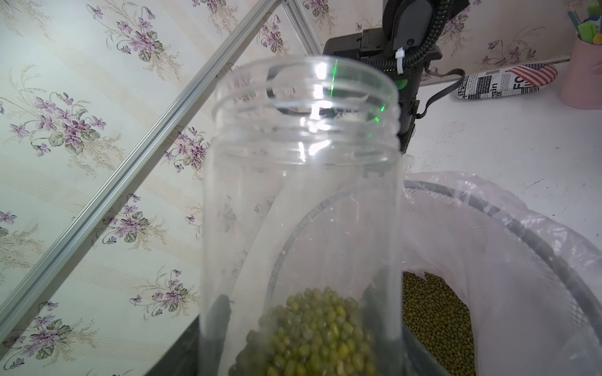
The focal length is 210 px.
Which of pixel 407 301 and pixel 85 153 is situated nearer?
pixel 407 301

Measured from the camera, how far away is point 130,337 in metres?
0.498

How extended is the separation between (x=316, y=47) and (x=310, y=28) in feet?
0.195

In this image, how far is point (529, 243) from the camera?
132 millimetres

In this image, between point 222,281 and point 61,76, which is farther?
point 61,76

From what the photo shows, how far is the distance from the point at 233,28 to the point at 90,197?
53.5cm

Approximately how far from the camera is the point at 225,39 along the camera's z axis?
0.594 meters

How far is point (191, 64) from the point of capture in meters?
0.543

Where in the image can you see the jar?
(301, 195)

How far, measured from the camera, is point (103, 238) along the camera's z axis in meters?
0.453

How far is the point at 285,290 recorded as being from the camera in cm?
6.2

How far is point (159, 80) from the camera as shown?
0.501m

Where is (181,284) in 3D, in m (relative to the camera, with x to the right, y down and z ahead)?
(-0.313, 0.251, 0.572)

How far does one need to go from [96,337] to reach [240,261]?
0.627m

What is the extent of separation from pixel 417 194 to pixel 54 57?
0.632m

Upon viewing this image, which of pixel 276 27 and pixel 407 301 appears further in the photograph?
pixel 276 27

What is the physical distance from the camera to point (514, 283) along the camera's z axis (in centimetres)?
14.4

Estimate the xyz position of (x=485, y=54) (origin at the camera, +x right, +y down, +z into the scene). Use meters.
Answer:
(0.515, -0.337, 0.577)
